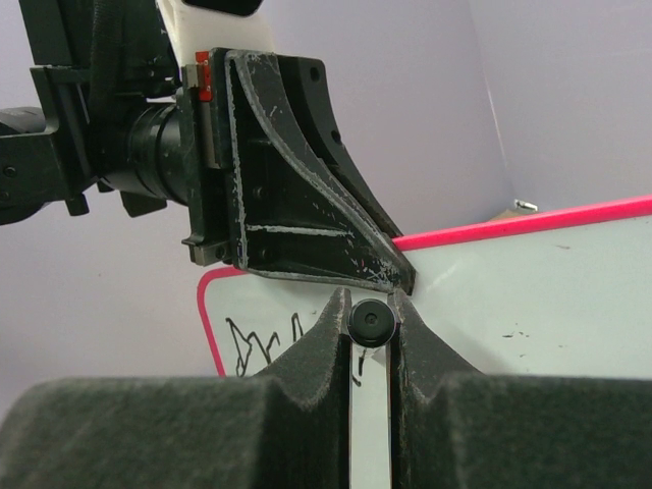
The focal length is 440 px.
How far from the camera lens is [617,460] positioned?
29mm

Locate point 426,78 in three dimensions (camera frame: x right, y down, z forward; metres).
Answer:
(0.160, -0.264, 0.692)

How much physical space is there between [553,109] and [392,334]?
625 mm

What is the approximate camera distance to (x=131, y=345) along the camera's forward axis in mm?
669

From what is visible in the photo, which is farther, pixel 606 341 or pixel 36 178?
pixel 36 178

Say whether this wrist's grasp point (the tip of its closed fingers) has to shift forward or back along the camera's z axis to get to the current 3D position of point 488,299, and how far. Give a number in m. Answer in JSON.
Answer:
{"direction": "forward", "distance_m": 0.034}

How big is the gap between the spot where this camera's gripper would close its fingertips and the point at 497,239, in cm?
6.7

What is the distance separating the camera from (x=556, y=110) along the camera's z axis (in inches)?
23.73

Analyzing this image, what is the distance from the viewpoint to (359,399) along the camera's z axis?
0.753 feet

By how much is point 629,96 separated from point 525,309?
46.7 cm

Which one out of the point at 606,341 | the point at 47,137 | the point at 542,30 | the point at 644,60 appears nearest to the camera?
the point at 606,341

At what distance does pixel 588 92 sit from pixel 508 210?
0.297 m

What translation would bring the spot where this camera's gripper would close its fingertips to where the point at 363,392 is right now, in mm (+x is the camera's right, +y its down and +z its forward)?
(5, 49, 80)

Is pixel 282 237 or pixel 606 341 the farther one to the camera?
pixel 282 237

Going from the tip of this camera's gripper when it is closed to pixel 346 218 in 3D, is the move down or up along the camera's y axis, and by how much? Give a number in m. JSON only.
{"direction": "up", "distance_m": 0.040}

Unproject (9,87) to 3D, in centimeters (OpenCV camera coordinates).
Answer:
(-35.7, -17.9, 54.4)

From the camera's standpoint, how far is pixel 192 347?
0.695 m

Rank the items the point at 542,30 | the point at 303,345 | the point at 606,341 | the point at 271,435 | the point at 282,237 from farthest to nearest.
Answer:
the point at 542,30 → the point at 282,237 → the point at 606,341 → the point at 303,345 → the point at 271,435

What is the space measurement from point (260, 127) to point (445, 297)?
0.111 meters

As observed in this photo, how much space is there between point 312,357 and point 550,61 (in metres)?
0.636

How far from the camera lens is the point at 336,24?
0.633 meters

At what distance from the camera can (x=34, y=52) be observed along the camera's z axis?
244mm

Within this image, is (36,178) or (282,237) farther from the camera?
(36,178)

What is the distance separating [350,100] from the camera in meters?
0.668

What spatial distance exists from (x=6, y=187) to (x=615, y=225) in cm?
28.6

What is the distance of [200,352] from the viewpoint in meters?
0.701

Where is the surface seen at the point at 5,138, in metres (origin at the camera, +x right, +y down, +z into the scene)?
(-0.159, -0.053, 0.238)
